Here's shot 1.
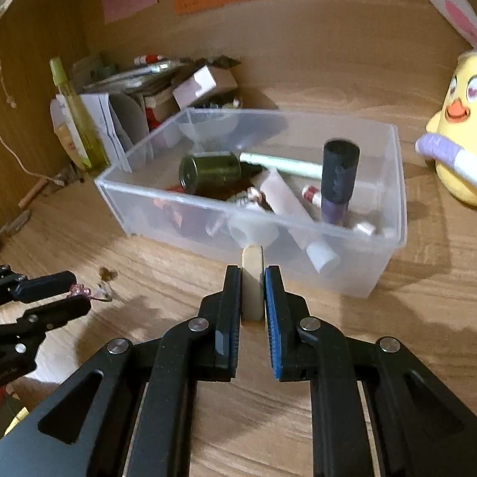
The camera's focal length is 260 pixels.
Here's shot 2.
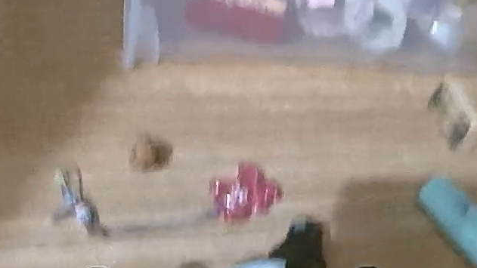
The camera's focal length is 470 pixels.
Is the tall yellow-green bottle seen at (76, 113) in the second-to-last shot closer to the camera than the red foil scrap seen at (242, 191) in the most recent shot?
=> no
